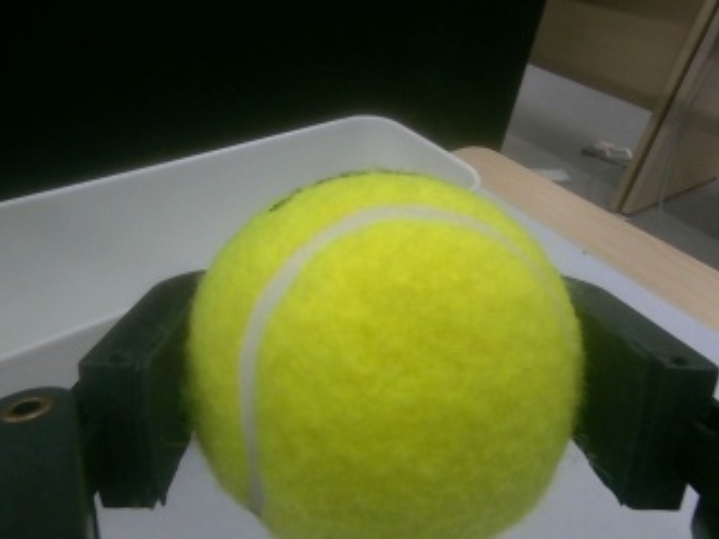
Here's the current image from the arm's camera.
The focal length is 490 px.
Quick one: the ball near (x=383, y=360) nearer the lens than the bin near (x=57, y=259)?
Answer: Yes.
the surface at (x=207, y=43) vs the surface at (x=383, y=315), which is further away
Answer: surface at (x=207, y=43)
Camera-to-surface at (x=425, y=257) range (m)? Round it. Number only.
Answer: 0.07
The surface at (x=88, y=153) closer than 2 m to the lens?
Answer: Yes.
